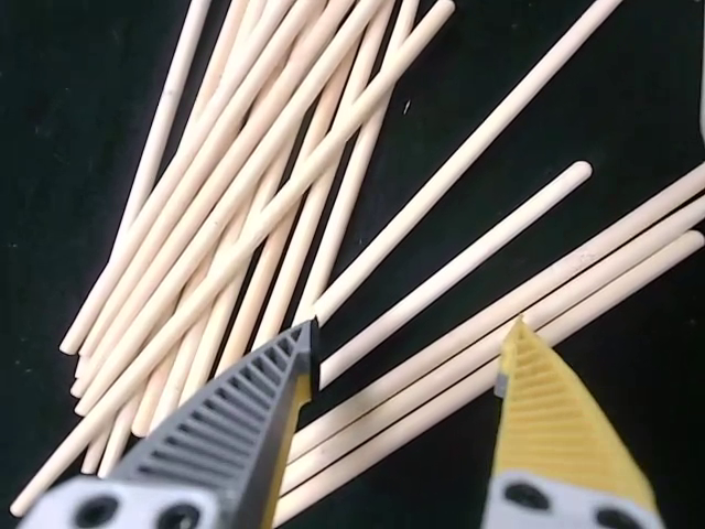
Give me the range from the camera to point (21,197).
17.0 cm
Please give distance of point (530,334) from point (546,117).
6.8 cm
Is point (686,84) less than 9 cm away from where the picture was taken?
no
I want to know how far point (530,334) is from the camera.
12.2 cm
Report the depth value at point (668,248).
13.1 cm
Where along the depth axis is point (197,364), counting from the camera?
15.0 cm
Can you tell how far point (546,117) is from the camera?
14.9 cm
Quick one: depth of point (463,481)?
13.5 cm
